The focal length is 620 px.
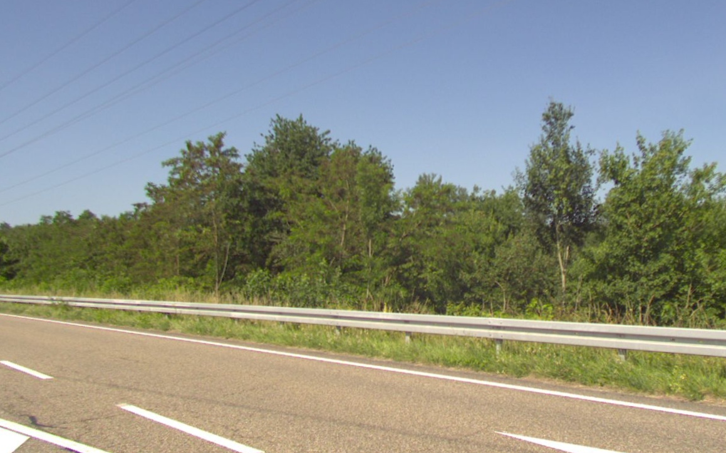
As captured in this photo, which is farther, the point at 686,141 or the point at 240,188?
the point at 240,188

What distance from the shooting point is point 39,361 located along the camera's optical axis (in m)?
12.2

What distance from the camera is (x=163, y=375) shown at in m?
9.92

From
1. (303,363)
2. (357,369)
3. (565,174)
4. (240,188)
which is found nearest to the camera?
(357,369)

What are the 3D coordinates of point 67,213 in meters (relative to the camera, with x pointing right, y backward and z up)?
(-26.54, -59.14, 1.04)

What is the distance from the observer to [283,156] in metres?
39.7

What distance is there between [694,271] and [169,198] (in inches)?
1294

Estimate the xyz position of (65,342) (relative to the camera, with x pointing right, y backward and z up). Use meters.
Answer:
(-7.27, -15.84, -2.79)

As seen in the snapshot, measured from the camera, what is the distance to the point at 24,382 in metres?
9.57

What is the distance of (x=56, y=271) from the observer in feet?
161

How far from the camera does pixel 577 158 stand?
51.7ft

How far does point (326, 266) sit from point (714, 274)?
12.9m

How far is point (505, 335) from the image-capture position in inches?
359

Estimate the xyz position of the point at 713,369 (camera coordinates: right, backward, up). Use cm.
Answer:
(444, -749, -175)

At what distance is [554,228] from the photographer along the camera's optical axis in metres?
16.1

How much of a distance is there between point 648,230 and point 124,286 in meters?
31.7

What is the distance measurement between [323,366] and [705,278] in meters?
10.3

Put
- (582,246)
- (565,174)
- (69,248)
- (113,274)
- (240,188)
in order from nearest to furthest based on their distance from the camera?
(565,174)
(582,246)
(240,188)
(113,274)
(69,248)

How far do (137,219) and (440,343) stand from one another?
1579 inches

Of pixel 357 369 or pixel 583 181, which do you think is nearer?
pixel 357 369

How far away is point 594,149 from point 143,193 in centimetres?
3328

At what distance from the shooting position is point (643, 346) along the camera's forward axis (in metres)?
7.48

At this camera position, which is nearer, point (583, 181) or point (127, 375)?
point (127, 375)
